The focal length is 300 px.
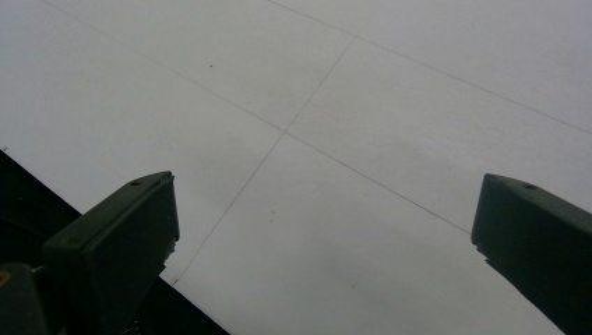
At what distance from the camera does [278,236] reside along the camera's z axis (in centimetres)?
17.1

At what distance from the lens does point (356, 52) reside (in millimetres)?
215

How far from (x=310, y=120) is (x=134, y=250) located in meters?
0.145

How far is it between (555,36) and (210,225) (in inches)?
10.32

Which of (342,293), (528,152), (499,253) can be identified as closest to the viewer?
(499,253)

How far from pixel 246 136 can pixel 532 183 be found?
171 millimetres

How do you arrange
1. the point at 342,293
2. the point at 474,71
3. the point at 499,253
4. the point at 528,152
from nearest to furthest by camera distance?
the point at 499,253 < the point at 342,293 < the point at 528,152 < the point at 474,71

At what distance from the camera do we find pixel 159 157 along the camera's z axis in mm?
195

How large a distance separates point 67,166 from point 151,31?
11.9 centimetres

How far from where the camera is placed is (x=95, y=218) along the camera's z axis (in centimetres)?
6.4

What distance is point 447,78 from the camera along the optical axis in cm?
20.2

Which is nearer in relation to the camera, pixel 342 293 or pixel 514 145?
pixel 342 293

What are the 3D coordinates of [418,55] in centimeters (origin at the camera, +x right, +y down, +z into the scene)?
(8.5, -7.8, 21.0)

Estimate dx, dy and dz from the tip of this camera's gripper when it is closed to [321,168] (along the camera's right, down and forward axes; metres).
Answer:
(0.007, -0.006, 0.072)

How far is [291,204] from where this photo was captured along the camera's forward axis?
0.582ft

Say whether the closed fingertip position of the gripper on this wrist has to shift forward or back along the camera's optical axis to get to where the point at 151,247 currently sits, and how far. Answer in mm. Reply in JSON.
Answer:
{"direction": "back", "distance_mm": 36}

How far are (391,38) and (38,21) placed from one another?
284mm

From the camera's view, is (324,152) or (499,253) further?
(324,152)

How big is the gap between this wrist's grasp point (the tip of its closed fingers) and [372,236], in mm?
72

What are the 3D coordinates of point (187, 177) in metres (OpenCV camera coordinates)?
(-0.067, 0.007, 0.188)

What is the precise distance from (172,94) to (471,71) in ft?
0.672

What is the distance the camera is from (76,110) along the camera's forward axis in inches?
8.37

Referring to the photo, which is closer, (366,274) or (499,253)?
(499,253)

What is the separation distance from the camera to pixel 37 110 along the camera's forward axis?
8.45 inches

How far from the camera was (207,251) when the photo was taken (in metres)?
0.171

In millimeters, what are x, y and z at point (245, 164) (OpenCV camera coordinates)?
(-31, -2, 189)

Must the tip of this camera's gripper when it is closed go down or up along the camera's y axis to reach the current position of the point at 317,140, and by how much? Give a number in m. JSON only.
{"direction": "up", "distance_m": 0.023}
